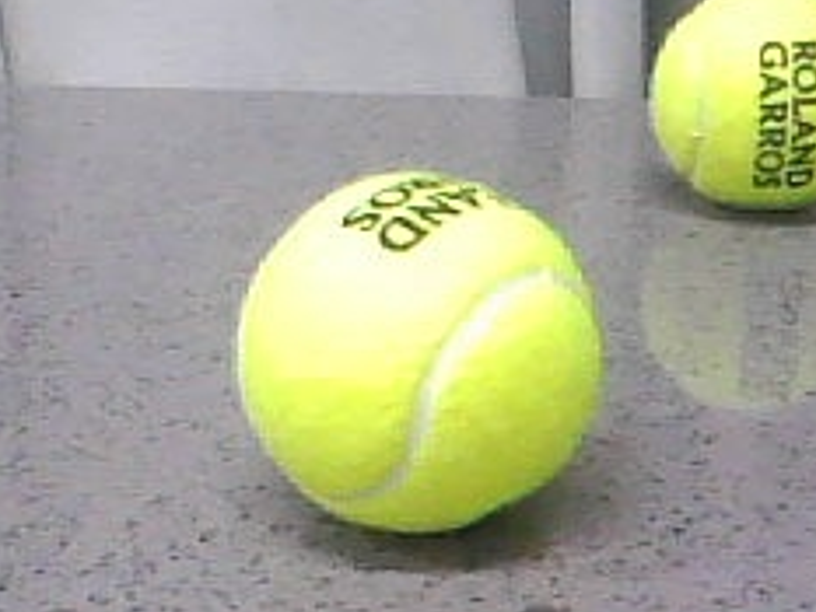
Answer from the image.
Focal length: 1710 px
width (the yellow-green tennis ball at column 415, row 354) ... 7 centimetres.
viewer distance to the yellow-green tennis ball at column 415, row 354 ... 30 centimetres.
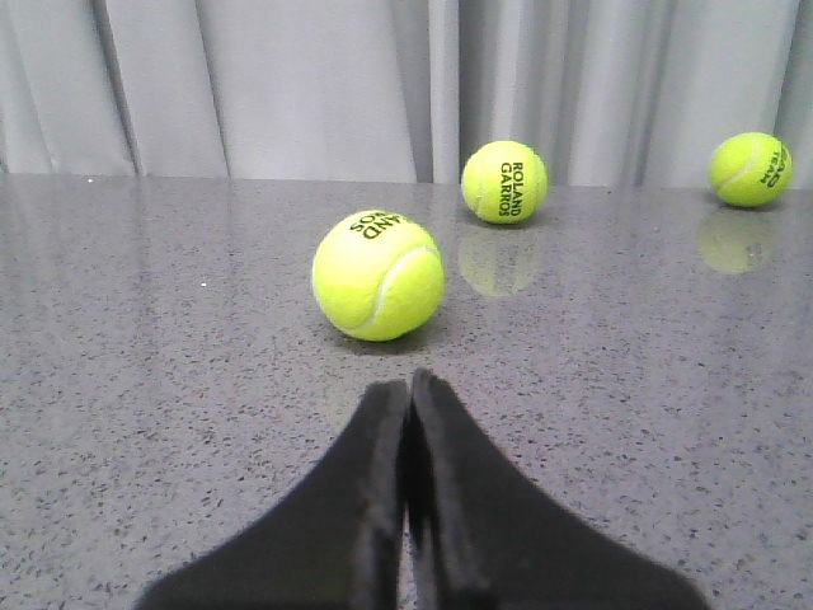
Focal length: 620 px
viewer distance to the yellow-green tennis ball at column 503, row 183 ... 49 centimetres.
